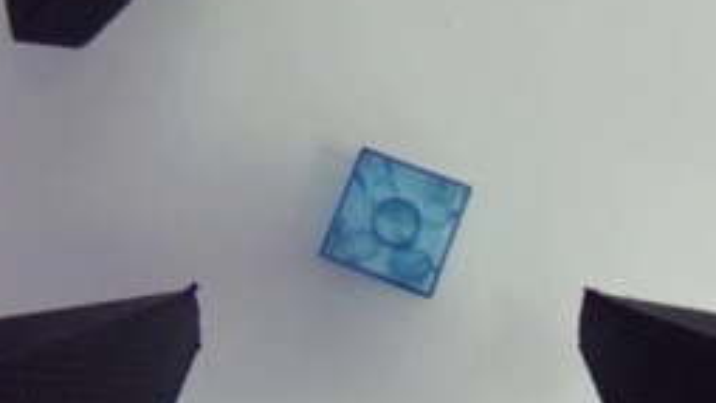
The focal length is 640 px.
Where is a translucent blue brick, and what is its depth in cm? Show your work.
Position in the image: (401, 207)
Edges: (339, 200), (449, 242)
Span in pixels = √((449 - 339)² + (242 - 200)²) = 118 px
Real span ≈ 3.1 cm
Depth = focal length × real span / span in pixels = 640 × 3.1 / 118 = 16.8 cm
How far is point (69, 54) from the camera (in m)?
0.206
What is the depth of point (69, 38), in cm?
12.5
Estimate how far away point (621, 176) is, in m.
0.189
